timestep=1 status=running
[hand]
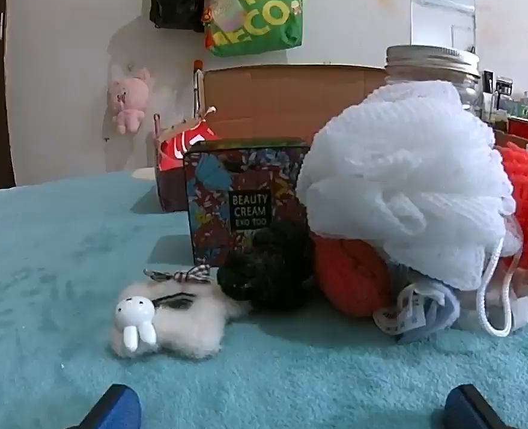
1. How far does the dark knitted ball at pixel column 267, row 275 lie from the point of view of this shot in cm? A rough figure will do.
15 cm.
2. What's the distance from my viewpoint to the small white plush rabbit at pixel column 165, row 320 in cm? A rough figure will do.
14 cm.
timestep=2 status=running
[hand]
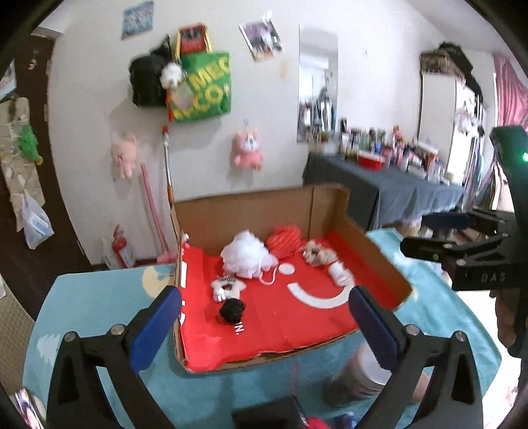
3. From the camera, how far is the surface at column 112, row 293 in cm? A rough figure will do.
32 cm.
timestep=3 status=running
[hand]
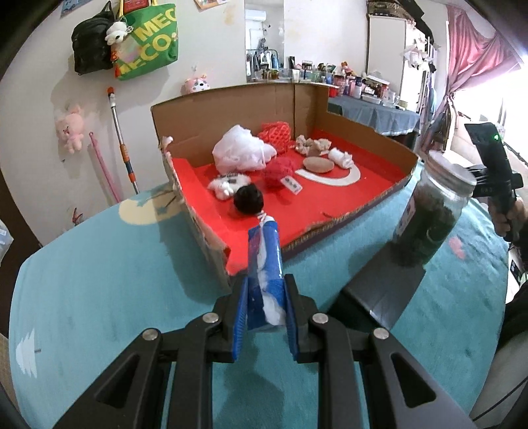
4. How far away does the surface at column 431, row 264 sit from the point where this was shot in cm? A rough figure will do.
19 cm.
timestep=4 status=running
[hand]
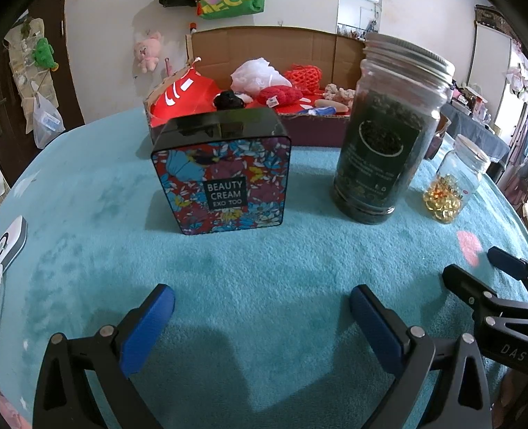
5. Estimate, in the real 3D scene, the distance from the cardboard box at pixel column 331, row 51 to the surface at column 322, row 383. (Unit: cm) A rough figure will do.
50 cm.
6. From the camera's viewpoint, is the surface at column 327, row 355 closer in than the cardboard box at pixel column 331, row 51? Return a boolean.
True
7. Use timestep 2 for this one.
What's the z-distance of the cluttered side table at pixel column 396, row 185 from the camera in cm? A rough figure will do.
81 cm.
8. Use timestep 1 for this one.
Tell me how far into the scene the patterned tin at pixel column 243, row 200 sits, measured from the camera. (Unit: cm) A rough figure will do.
20 cm.
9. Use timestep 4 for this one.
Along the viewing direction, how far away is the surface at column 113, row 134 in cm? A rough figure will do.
27 cm.
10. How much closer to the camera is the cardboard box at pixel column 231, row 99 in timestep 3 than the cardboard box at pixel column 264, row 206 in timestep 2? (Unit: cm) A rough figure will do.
10 cm.
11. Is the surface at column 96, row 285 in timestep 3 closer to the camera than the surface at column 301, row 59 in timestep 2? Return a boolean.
True
